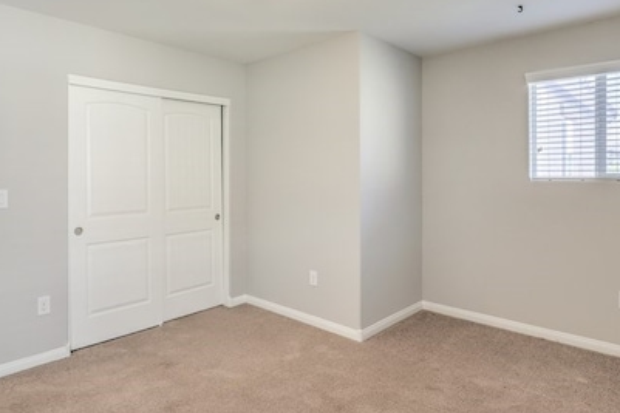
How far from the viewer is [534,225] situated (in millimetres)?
3692

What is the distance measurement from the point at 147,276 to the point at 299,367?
60.2 inches

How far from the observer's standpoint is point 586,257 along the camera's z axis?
3.48 meters

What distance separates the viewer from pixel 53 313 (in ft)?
9.63

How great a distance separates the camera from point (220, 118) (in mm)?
4171

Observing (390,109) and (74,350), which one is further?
(390,109)

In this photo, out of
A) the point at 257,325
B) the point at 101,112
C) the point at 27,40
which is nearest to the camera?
the point at 27,40

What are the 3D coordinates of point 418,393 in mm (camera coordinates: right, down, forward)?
(631, 1116, 2722)

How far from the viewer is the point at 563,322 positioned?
142 inches

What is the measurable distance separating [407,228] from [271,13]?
226 cm

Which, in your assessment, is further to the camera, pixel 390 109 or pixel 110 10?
pixel 390 109

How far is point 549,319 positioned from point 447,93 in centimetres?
206

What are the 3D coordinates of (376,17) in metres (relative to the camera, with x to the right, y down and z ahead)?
(0.47, -1.37, 3.11)

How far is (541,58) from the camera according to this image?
3.56 metres

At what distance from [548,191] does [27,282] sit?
3.95 meters

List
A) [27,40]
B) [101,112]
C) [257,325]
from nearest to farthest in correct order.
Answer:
1. [27,40]
2. [101,112]
3. [257,325]

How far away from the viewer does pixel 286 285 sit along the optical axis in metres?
4.05

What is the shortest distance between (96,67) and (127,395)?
234 cm

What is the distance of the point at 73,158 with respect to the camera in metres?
3.04

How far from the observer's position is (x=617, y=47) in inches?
128

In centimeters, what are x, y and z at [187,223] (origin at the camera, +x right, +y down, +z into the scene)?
(-116, 16, 394)

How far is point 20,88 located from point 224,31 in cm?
153
